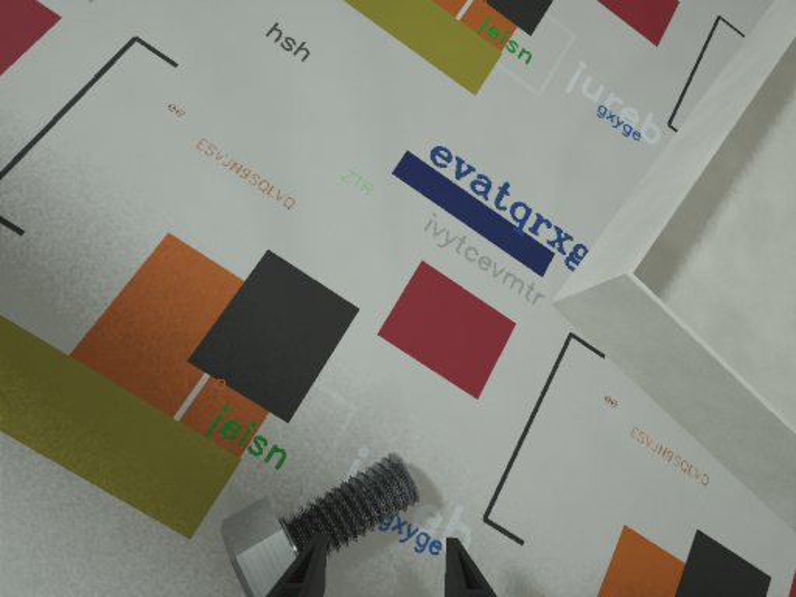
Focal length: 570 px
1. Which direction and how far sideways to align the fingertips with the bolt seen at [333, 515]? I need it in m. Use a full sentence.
Measured sideways from the fingers, the position of the bolt seen at [333, 515] is 0.018 meters to the left.
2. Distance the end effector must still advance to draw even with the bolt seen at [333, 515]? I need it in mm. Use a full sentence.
The bolt seen at [333, 515] lies ahead of the gripper tips, along the gripper axis, by 36 millimeters.
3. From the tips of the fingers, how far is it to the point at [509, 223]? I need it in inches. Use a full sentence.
Distance from the claw tips to the point at [509, 223] is estimated at 6.1 inches.
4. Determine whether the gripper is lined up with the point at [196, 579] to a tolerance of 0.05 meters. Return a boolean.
false
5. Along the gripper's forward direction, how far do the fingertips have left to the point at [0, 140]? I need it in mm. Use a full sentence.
The approach-axis offset between the TCP and the point at [0, 140] is 57 millimeters.
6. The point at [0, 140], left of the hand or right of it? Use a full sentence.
Relative to my fingers, the point at [0, 140] is on my left.
